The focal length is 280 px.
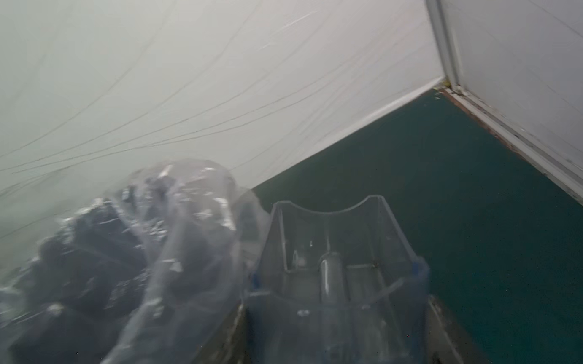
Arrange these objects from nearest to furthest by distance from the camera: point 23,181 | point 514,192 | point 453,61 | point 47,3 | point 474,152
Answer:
1. point 514,192
2. point 474,152
3. point 47,3
4. point 453,61
5. point 23,181

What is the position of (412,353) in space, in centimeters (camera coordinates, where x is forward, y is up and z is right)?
(8.3, -4.6, 3.6)

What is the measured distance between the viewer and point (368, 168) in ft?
1.81

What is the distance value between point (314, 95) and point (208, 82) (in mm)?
226

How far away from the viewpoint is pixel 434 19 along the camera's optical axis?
0.54m

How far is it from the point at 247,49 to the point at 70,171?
18.20 inches

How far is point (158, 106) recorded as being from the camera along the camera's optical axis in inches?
24.89

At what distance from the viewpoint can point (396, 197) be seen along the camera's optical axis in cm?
46.8

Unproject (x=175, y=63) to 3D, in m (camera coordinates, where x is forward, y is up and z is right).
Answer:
(0.585, 0.222, -0.223)

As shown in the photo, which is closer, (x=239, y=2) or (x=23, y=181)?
(x=239, y=2)

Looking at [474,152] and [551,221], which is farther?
[474,152]

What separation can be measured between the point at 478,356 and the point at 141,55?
2.159 ft

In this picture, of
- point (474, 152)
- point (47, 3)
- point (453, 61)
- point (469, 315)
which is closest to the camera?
point (469, 315)

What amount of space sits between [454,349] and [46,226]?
3.049ft

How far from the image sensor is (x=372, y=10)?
545 mm

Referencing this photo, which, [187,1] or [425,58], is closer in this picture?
[187,1]

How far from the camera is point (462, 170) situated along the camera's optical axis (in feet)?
1.41

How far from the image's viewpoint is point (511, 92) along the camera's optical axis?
1.411ft

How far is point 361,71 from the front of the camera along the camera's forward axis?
2.018 ft

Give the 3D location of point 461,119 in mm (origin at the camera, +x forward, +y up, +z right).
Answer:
(499, 113, 330)

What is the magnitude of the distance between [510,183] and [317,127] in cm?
42.2

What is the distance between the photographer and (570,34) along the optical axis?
27.0cm

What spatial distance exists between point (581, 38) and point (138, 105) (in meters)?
0.73
